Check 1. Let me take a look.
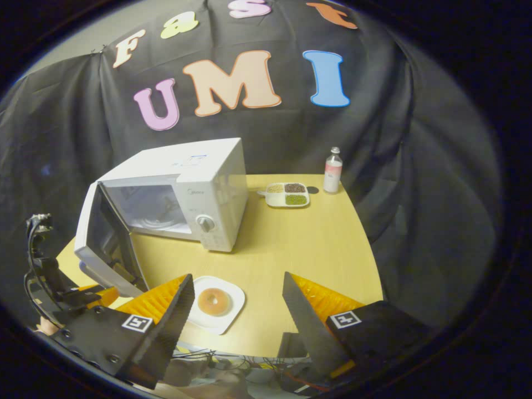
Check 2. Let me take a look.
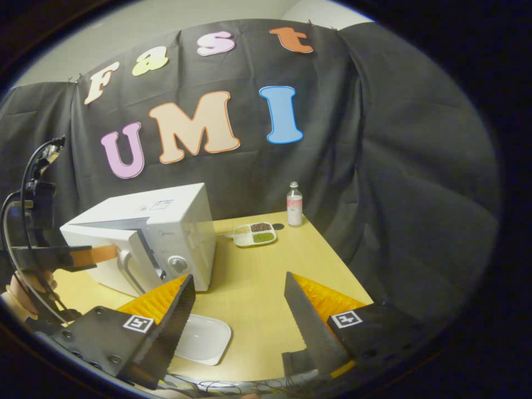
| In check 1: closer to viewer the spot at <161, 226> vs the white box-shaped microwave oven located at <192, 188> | the white box-shaped microwave oven located at <192, 188> |
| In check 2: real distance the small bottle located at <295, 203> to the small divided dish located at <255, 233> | 190 mm |
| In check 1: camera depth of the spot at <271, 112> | 607 mm |
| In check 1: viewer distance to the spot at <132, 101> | 567 mm |
